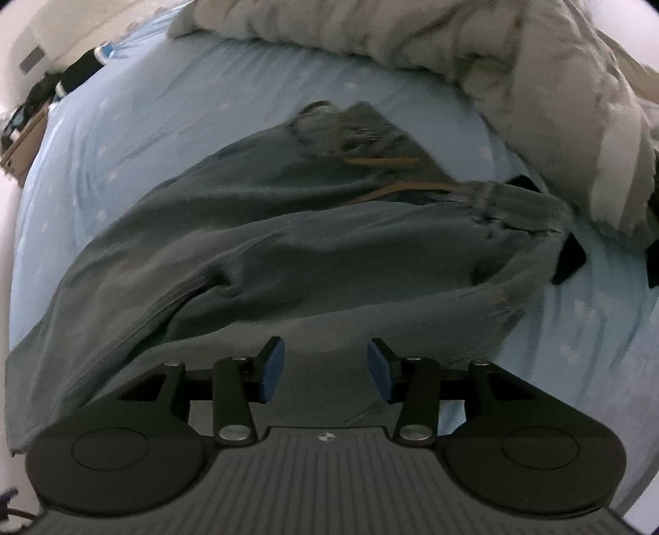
How far into the scene is the point at [104, 59], counting from the camera? Report lengths in mm. Format: JSON -> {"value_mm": 818}
Quick one: depth of the point at [189, 54]? Report lengths in mm. Format: JSON -> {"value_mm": 624}
Depth reading at the point at [101, 267]? Report lengths in mm. Format: JSON -> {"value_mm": 341}
Find the depth of the point at [368, 62]. Report lengths in mm. Format: JSON -> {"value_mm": 463}
